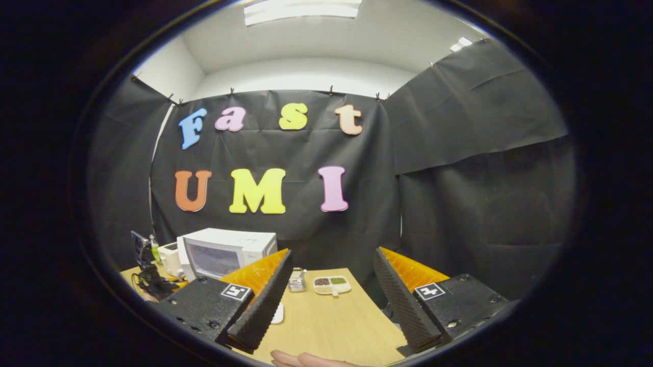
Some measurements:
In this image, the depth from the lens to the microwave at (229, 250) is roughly 49.7 cm.
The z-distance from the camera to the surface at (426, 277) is 7.9 cm.
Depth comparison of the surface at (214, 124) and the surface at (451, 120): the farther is the surface at (214, 124).
